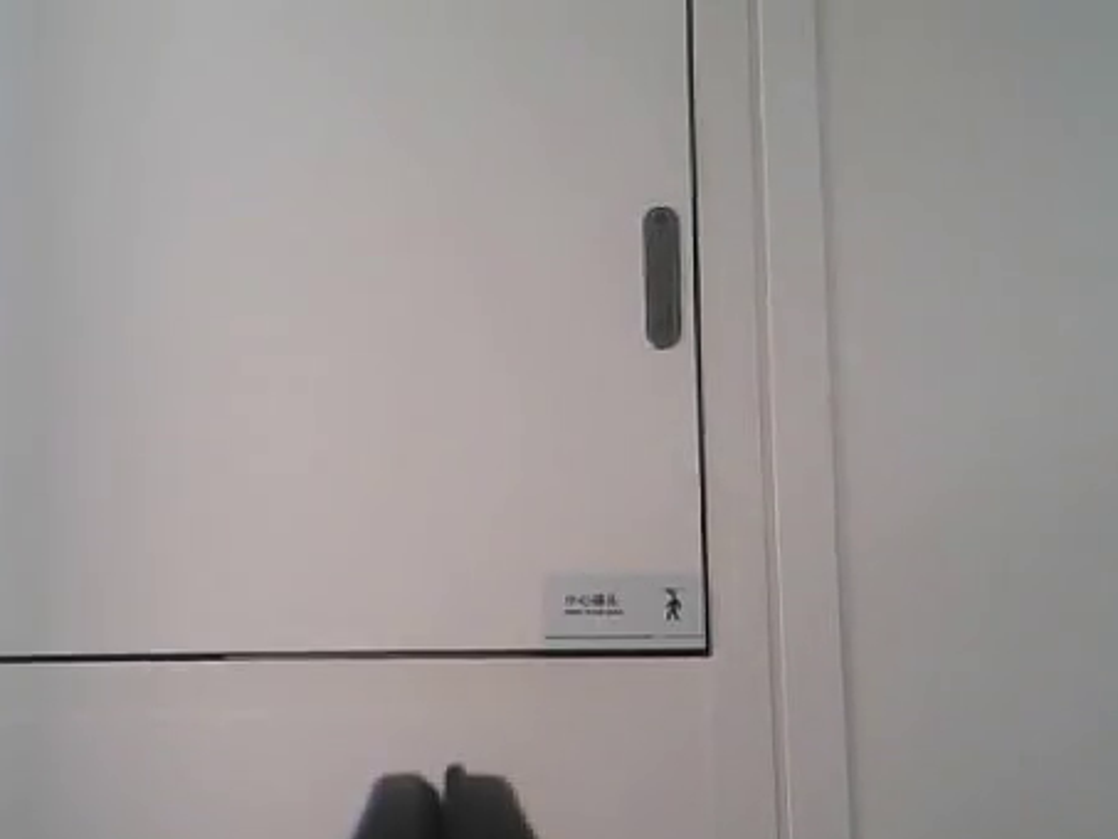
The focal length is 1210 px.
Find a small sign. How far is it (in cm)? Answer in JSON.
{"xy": [615, 610], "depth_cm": 112.1}
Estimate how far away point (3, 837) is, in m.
1.102
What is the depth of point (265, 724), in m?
1.113
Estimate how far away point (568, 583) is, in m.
1.125
